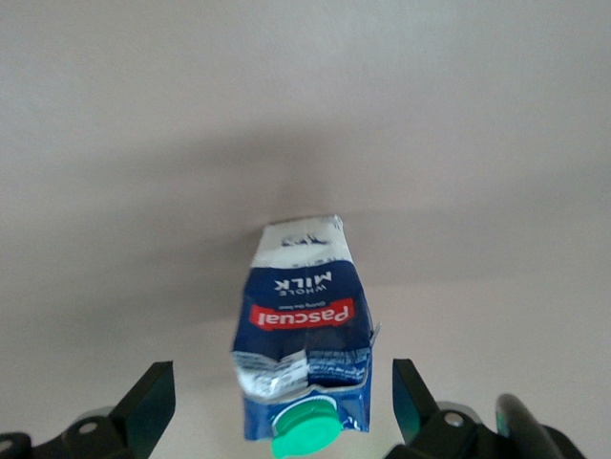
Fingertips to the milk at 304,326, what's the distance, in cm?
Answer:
Approx. 2.0 cm.
